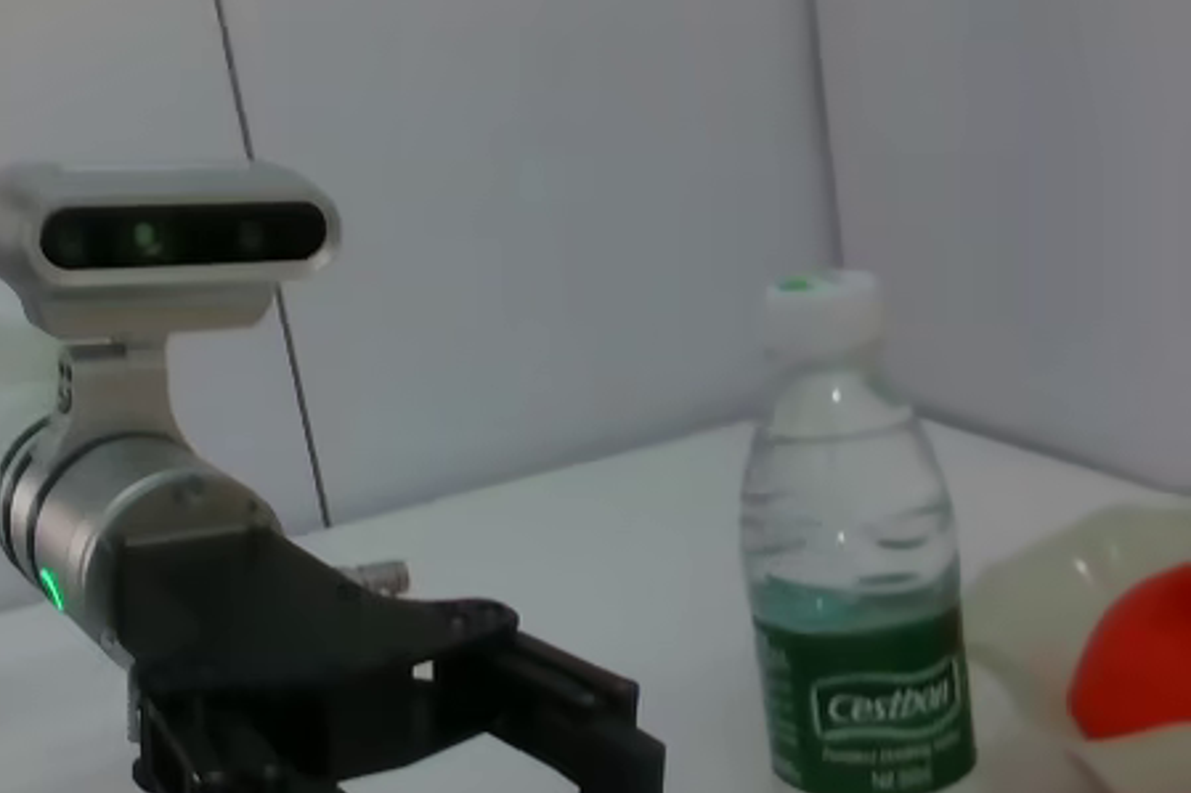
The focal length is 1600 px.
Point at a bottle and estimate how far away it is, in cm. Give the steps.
Location: (858, 611)
Edge pixels: (745, 590), (958, 564)
Size in pixels = √((958 − 745)² + (590 − 564)²) = 215 px
Actual size ≈ 5.9 cm
Distance = focal length × actual size / size in pixels = 1600 × 5.9 / 215 = 43.9 cm
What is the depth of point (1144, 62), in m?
0.688
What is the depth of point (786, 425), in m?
0.456
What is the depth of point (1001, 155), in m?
0.799
